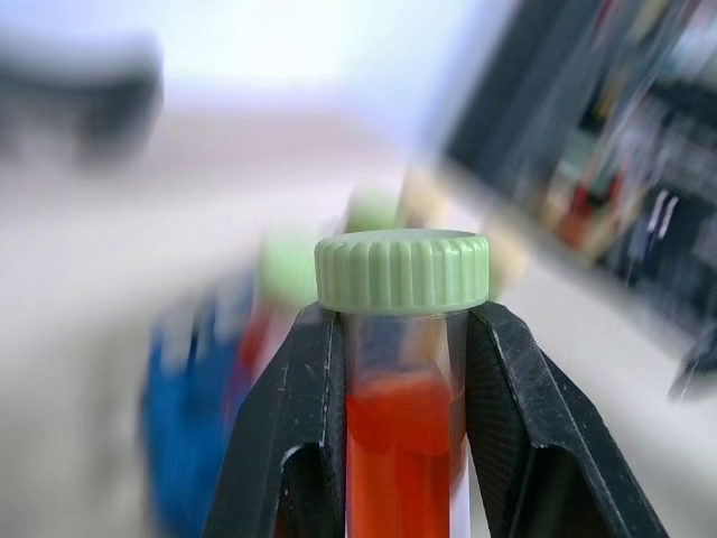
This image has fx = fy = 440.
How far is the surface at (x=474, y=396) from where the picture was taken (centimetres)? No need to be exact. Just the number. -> 8
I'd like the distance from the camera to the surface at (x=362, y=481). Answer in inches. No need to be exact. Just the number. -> 3
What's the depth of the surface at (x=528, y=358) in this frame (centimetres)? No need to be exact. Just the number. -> 7
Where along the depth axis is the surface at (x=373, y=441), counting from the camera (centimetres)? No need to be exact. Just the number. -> 8
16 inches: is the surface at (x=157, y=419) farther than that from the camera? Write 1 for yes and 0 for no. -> 0
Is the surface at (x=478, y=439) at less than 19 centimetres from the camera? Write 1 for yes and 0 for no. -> 1
